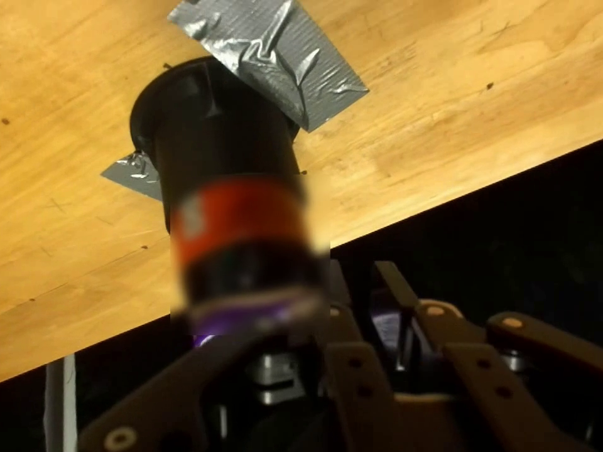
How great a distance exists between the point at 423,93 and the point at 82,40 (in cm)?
21.0

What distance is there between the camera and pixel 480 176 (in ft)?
1.45

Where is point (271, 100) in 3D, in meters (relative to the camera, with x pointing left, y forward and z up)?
(0.018, 0.270, 0.074)

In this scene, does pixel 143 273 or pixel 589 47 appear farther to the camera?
pixel 143 273

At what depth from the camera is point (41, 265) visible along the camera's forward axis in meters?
0.38

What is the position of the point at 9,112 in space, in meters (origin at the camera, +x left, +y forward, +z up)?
(0.154, 0.235, 0.060)

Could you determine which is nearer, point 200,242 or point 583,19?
point 200,242

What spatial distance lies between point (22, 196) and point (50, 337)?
311 millimetres

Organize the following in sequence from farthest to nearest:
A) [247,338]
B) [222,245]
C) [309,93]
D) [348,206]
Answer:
[348,206]
[309,93]
[222,245]
[247,338]

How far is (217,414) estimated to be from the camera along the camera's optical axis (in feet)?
0.32

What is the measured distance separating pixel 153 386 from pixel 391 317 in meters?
0.09

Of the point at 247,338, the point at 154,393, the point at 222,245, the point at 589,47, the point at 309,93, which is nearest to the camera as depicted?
the point at 154,393

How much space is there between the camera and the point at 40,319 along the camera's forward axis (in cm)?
48.7

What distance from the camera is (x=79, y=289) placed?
1.447 feet

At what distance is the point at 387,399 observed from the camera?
0.09 metres

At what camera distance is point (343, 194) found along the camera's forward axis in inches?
16.02

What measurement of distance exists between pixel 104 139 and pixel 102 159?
20mm

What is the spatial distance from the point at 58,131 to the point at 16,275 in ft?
0.65

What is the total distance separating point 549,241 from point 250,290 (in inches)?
22.74

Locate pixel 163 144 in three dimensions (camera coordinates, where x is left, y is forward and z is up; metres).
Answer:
(0.075, 0.248, 0.044)

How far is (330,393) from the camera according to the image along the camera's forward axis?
89 mm

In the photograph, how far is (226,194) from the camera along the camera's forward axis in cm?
22.3

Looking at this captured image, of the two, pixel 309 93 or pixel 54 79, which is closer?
pixel 54 79
